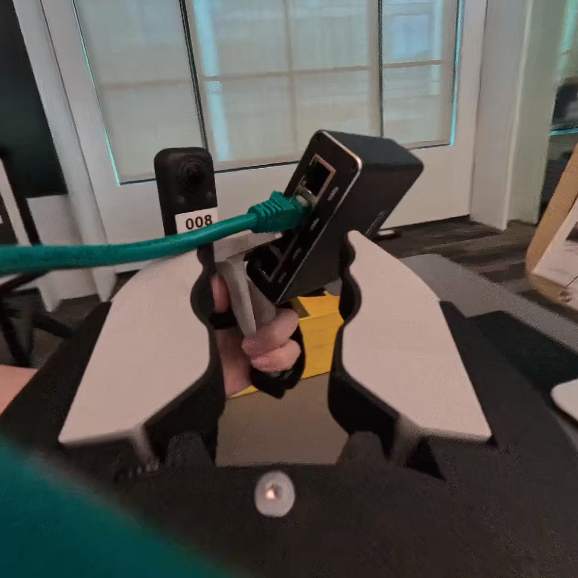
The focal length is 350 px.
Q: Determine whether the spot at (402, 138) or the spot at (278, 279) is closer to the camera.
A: the spot at (278, 279)
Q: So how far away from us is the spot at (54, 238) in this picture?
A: 2.39 m
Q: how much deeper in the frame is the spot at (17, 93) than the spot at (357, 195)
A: 0.92 m
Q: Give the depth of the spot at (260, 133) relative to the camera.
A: 2.73 m
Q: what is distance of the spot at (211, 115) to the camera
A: 2.59 m
